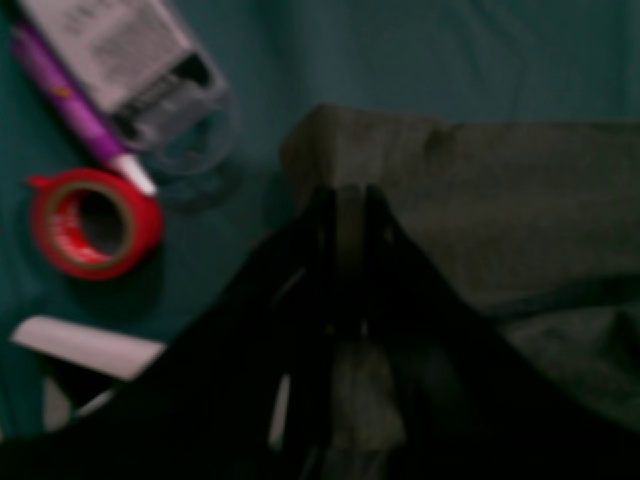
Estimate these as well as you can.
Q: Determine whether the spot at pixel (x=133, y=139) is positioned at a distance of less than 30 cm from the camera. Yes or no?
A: Yes.
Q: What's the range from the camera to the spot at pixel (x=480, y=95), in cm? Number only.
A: 14.7
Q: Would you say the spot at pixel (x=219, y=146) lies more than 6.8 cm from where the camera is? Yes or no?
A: Yes.
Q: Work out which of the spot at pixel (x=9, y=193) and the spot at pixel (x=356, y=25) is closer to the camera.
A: spot at pixel (x=356, y=25)
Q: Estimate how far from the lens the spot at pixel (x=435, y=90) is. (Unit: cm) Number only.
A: 14.9
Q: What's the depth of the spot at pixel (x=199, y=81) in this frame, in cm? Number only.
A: 14.6
